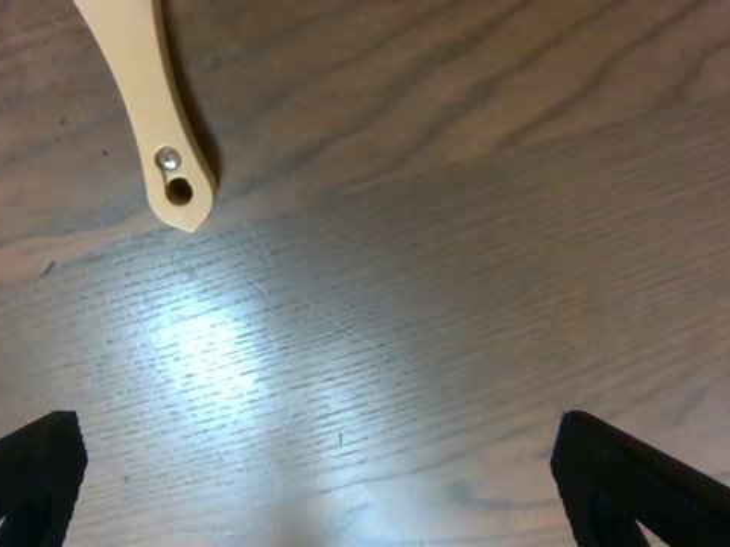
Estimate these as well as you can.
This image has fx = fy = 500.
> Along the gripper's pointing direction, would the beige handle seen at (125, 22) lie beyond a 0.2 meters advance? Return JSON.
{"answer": false}
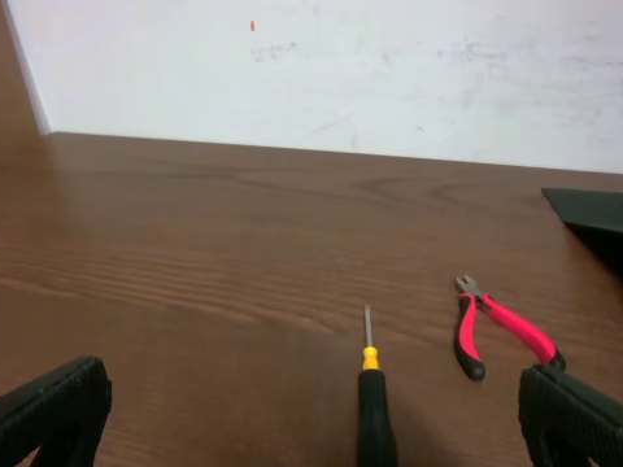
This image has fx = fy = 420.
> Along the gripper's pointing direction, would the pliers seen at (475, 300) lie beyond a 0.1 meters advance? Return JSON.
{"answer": true}
